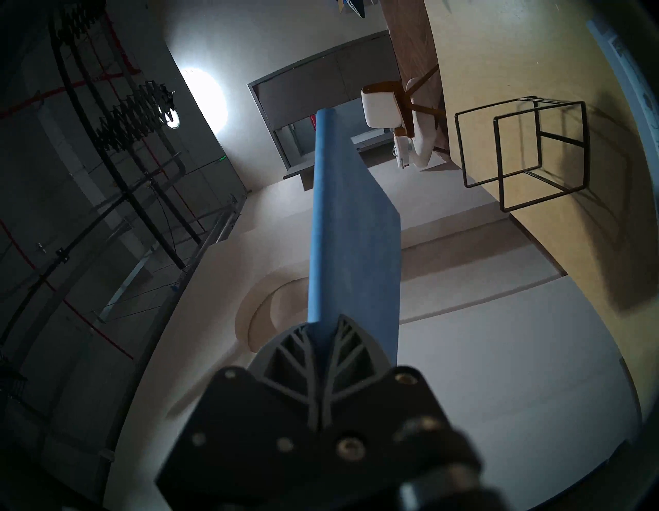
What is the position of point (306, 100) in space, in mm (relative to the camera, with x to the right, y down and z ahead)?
(-249, -2237, 3490)

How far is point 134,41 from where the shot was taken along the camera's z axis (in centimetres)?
324.0

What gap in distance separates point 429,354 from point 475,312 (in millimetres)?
325

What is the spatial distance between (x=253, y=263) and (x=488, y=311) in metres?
1.911

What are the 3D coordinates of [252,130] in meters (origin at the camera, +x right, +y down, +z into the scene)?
(-1.126, -1.950, 3.838)

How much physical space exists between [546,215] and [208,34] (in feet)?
14.232

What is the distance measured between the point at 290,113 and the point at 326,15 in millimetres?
1419

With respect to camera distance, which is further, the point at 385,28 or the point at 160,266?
the point at 160,266

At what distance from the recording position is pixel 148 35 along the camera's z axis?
321.3 centimetres

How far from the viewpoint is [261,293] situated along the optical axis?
212.8 cm

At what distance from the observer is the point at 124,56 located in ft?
11.101

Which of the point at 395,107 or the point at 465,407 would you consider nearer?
the point at 465,407

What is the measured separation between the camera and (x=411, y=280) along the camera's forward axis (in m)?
1.747

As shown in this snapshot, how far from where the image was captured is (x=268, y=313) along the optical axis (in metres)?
2.043

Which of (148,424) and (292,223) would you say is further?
(292,223)

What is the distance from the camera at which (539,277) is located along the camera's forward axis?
53.24 inches

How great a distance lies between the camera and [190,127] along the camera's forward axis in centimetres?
446.2

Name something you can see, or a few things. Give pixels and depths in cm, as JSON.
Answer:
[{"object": "bright lamp", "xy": [205, 94], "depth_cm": 343.4}]
